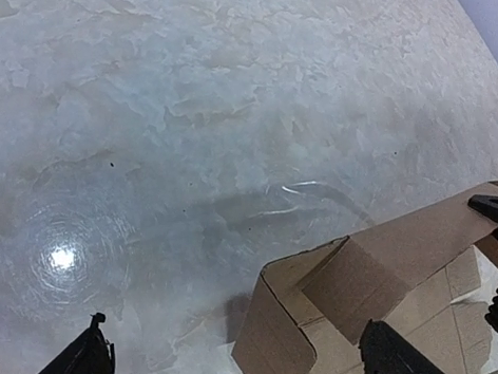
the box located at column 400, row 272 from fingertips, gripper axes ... 0.080m to the right, 0.031m down and 0.059m forward.
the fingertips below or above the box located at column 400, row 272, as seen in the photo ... Below.
